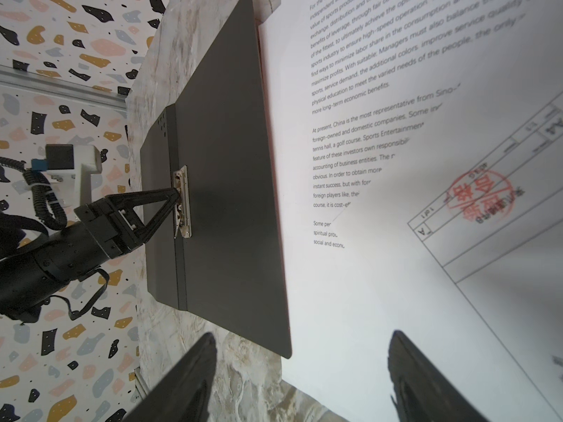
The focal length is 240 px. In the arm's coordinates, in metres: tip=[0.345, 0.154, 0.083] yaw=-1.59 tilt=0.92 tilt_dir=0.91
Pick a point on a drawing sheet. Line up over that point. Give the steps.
Drawing sheet: pixel (456, 116)
Going straight down, the gripper lands at: (381, 301)
Error right in the picture ≈ 0.041 m
Error up in the picture ≈ 0.091 m
Picture right, in the arm's axes = (cos(yaw), sin(yaw)) = (cos(-1.59), sin(-1.59)) = (-0.019, -1.000)
Picture up, in the arm's axes = (-sin(yaw), cos(yaw)) = (1.000, -0.019)
Move = error right × picture right + error up × picture up = 0.041 × (-0.019, -1.000) + 0.091 × (1.000, -0.019) = (0.090, -0.043) m
Goal = tip + move = (0.345, 0.154) + (0.090, -0.043) = (0.435, 0.111) m
Length of the move = √(0.090² + (-0.043)²) = 0.100 m
Lined up before the move (within 0.02 m)? 0.100 ≥ 0.02, so no
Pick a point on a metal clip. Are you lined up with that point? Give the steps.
Metal clip: pixel (179, 180)
Going straight down, the gripper lands at: (381, 301)
Error right in the picture ≈ -0.315 m
Error up in the picture ≈ 0.097 m
Picture right, in the arm's axes = (cos(yaw), sin(yaw)) = (cos(-1.59), sin(-1.59)) = (-0.019, -1.000)
Picture up, in the arm's axes = (-sin(yaw), cos(yaw)) = (1.000, -0.019)
Move = error right × picture right + error up × picture up = -0.315 × (-0.019, -1.000) + 0.097 × (1.000, -0.019) = (0.103, 0.313) m
Goal = tip + move = (0.345, 0.154) + (0.103, 0.313) = (0.448, 0.467) m
Length of the move = √(0.103² + 0.313²) = 0.330 m
Lined up (within 0.02 m)? 0.330 ≥ 0.02, so no
